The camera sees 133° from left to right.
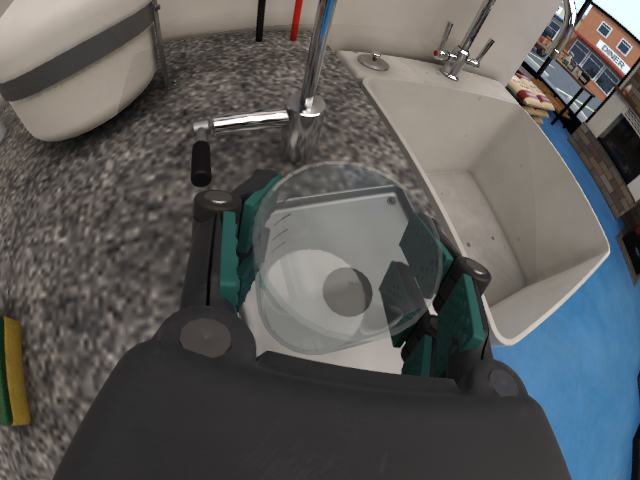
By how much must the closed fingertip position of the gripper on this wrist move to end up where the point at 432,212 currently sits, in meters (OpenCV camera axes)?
(0.108, -0.033, 0.136)

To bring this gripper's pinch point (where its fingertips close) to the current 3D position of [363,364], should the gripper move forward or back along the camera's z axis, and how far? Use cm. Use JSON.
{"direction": "forward", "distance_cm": 5.7}

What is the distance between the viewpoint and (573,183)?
0.49 meters

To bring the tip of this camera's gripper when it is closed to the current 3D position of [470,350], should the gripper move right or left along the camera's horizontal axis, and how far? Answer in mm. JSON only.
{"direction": "right", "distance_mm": 30}

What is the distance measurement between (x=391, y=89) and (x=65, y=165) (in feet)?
1.79

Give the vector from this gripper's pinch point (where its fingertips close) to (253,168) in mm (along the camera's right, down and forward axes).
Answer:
(-70, -72, 119)

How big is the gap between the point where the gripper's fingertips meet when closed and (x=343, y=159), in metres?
0.17

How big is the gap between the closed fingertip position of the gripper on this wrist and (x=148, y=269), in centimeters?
15.6

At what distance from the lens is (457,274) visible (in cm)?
8.9

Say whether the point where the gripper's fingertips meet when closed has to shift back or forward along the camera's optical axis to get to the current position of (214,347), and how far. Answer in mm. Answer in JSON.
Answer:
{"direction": "back", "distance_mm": 93}

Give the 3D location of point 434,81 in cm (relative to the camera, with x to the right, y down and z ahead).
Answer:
(24.9, -34.4, 49.4)

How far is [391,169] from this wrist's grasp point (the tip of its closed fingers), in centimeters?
18.5

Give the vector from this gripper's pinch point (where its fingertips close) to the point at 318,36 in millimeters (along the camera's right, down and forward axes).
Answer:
(-8, -145, 25)

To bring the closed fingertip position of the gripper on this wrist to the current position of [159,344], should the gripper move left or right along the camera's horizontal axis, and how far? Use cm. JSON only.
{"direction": "left", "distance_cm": 3.0}

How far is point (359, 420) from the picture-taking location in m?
0.03

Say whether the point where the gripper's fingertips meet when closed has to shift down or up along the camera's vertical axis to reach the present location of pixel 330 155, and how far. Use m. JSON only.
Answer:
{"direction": "up", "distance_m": 0.091}

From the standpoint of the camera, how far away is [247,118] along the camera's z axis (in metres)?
0.20

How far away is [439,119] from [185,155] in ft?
1.92

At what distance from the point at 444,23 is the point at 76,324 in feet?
2.63

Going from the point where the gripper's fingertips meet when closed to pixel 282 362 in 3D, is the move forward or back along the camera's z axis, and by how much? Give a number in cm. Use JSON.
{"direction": "back", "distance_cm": 8.7}
